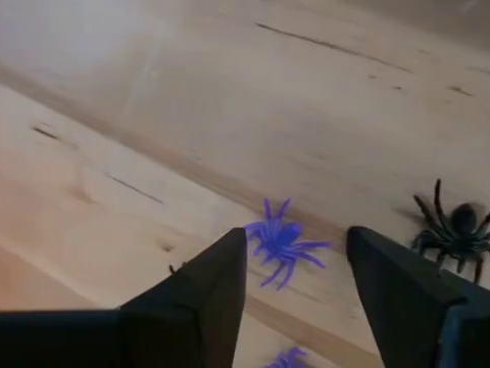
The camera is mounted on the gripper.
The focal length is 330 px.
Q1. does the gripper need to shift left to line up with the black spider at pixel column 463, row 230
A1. no

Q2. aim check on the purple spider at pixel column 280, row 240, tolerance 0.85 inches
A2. yes

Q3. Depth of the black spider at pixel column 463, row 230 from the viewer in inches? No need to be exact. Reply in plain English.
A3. It's 4 inches away.

